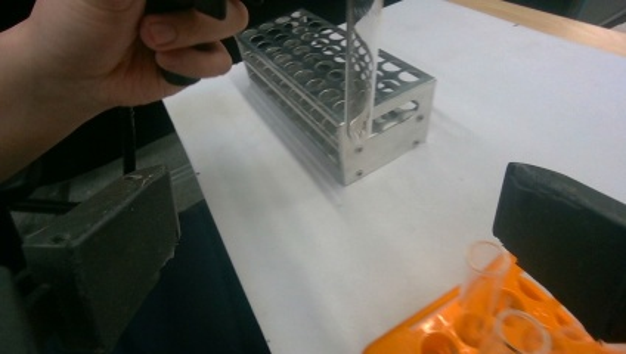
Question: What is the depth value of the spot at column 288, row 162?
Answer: Approximately 0.34 metres

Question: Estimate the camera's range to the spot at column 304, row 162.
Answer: Approximately 0.33 metres

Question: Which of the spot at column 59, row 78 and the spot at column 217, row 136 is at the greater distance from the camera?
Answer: The spot at column 217, row 136

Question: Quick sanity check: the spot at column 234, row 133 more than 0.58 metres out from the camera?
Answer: No

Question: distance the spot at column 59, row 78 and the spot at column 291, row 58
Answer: Approximately 0.21 metres

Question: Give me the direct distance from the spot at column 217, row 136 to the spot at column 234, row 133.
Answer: Approximately 0.02 metres

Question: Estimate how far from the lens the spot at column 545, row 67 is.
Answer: Approximately 0.39 metres

